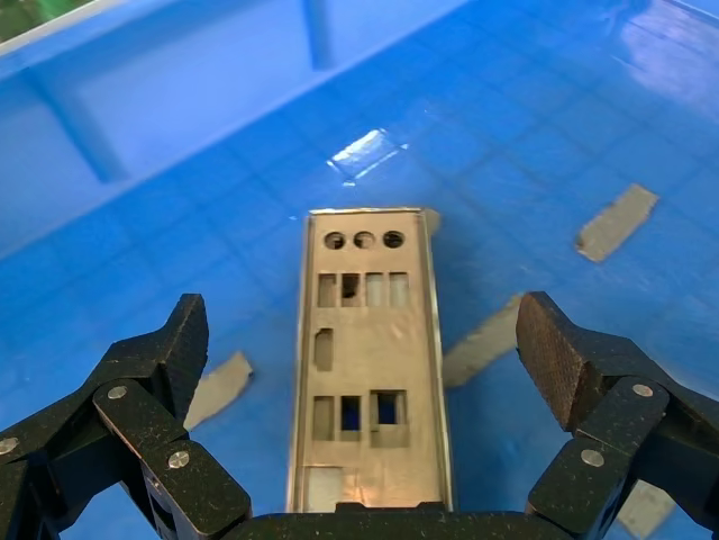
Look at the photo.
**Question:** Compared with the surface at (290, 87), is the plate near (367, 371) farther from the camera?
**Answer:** No

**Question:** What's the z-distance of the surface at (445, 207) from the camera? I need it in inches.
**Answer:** 8.1 inches

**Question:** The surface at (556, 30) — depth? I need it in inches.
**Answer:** 10.5 inches

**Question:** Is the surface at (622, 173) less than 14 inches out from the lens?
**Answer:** Yes

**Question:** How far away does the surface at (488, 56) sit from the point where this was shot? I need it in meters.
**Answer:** 0.257 meters

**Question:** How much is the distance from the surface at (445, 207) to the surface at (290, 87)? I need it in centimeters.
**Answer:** 10.1 centimeters

